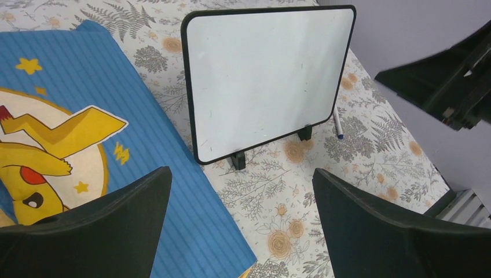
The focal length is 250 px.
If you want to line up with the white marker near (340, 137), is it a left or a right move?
Right, I think.

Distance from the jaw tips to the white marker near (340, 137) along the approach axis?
It's 27.2 cm.

